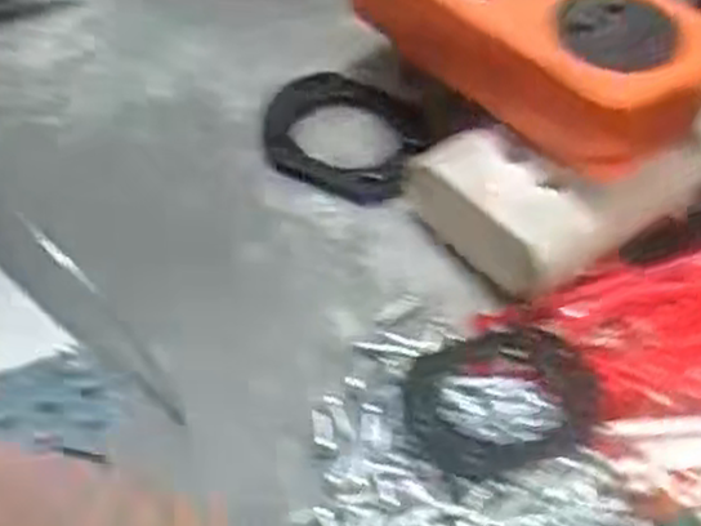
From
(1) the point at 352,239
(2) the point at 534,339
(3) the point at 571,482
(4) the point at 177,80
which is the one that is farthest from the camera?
(4) the point at 177,80

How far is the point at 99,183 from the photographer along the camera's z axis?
341mm

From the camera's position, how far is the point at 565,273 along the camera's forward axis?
1.032ft

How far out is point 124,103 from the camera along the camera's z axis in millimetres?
368

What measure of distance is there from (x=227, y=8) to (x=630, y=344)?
0.204 metres

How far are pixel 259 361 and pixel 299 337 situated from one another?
0.015 meters

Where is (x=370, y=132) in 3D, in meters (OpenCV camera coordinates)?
(0.008, -0.046, 0.368)

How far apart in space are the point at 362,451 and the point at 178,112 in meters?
0.145

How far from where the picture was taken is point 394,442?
11.15 inches

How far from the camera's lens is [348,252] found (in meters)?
0.336

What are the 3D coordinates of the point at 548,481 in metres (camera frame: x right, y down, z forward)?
(0.054, 0.059, 0.261)

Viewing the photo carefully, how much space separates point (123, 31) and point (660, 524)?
260 mm

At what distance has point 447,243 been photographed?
32.6cm

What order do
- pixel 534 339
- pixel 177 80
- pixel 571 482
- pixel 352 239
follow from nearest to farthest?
pixel 571 482 < pixel 534 339 < pixel 352 239 < pixel 177 80

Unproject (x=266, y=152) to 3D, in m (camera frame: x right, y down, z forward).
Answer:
(-0.028, -0.037, 0.357)

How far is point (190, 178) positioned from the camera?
0.345 metres

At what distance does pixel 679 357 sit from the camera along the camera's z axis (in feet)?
0.955

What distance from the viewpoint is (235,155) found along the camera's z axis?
0.354 m

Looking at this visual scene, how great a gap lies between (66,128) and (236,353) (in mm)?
105

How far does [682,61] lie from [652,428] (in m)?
0.114

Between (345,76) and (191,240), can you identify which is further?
(345,76)

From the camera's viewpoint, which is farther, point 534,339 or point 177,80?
point 177,80

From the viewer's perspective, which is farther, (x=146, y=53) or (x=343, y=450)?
(x=146, y=53)
